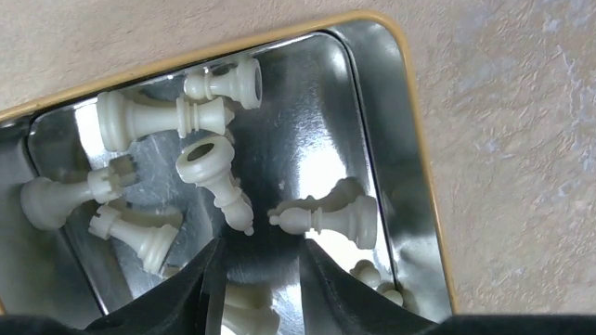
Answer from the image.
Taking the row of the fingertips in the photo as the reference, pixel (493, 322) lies below it.
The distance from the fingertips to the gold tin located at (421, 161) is 69 mm.
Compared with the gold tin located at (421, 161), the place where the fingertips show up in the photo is lower.
